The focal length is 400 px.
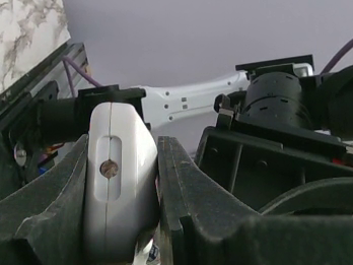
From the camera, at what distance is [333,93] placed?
315 millimetres

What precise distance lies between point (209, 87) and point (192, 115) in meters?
0.049

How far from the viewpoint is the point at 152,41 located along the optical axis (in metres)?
0.796

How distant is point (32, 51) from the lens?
56.5 cm

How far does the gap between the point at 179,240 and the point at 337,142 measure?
0.678 feet

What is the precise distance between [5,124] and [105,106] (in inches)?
15.14

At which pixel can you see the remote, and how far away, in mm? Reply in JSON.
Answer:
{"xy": [119, 186], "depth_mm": 108}

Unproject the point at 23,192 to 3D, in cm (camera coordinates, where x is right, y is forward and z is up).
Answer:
(-3.5, 9.0, -1.4)

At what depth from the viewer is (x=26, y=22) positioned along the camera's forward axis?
1.810 feet

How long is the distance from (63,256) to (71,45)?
0.751 meters

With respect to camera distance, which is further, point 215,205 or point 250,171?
point 250,171

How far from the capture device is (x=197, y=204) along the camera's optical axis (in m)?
0.085

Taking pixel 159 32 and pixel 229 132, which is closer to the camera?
pixel 229 132

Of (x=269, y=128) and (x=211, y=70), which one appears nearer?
(x=269, y=128)

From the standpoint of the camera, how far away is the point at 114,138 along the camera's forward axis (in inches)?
4.48

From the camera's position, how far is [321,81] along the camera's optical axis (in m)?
0.333

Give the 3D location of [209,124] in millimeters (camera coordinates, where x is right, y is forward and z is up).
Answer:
(69, 864, 19)

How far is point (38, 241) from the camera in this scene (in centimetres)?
6.2
